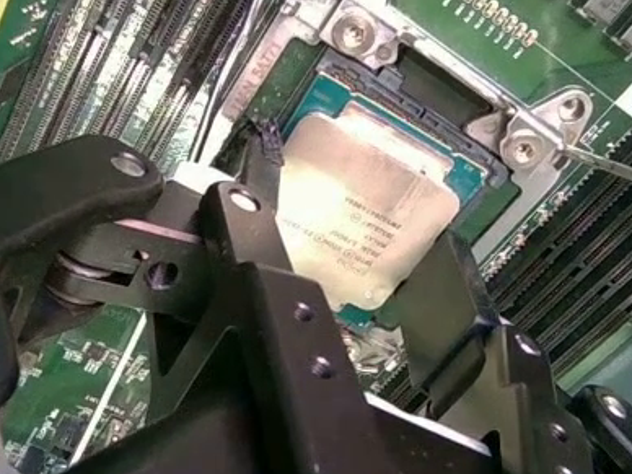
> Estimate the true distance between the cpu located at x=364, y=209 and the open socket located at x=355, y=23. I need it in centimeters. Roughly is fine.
4cm
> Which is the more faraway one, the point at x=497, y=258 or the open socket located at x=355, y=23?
The point at x=497, y=258
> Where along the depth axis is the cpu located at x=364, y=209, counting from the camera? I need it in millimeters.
152mm
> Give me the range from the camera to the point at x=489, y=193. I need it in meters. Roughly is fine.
0.15m
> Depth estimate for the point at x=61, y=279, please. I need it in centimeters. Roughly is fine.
10cm
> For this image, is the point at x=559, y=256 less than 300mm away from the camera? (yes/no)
Yes
